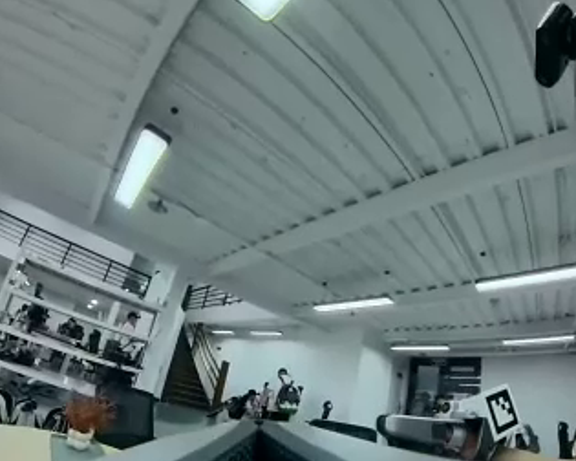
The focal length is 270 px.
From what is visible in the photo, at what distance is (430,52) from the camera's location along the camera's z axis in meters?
1.339

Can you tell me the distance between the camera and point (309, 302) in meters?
5.001

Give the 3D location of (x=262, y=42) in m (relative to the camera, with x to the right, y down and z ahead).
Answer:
(-0.118, -1.059, 1.451)

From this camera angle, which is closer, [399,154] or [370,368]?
[399,154]

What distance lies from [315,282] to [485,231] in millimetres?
2400

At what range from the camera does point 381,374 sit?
486.5cm

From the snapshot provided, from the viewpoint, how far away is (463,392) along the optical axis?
4518 mm

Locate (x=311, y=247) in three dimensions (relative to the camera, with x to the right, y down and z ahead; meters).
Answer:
(0.288, 0.205, 3.339)

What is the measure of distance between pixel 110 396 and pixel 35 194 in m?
3.157

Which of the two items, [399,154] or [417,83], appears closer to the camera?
[417,83]

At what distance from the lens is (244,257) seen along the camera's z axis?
142.16 inches

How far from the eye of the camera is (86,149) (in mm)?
2314

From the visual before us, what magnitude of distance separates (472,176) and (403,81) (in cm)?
80.1

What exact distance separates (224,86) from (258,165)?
73.4 cm

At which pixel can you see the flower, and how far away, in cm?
[88, 419], 77.2 cm

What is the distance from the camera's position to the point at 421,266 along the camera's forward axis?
3153mm

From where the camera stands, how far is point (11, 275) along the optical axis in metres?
2.086

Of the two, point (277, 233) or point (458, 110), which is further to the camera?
point (277, 233)
